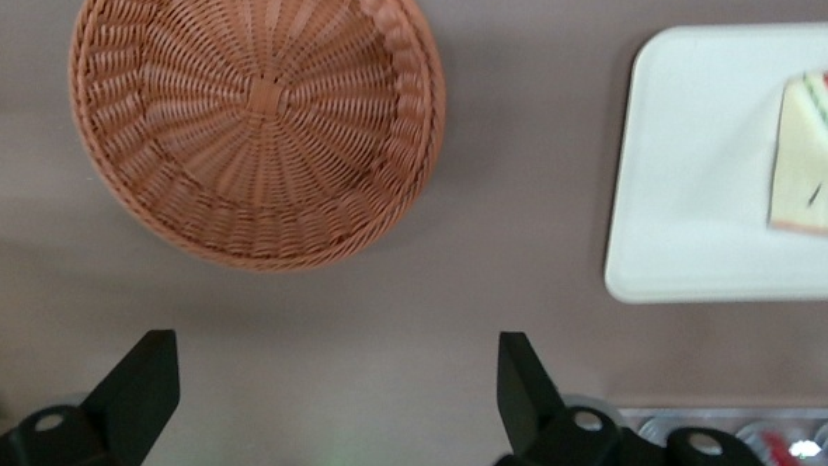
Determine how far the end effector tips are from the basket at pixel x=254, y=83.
approximately 13.2 in
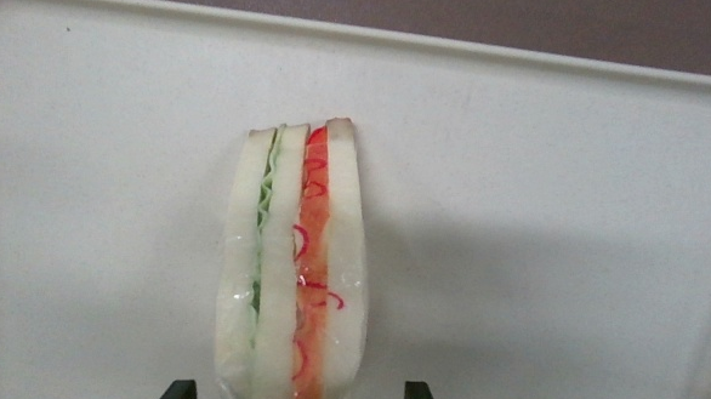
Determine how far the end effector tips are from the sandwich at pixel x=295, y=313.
approximately 1.2 in
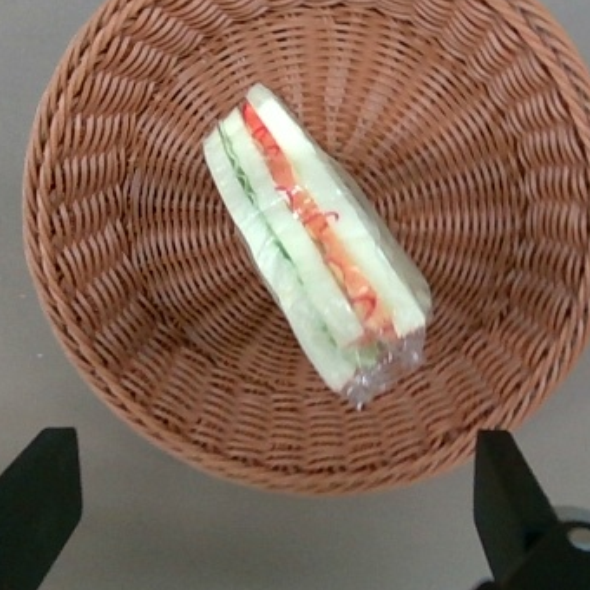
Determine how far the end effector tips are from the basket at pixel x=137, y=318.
approximately 9.1 in
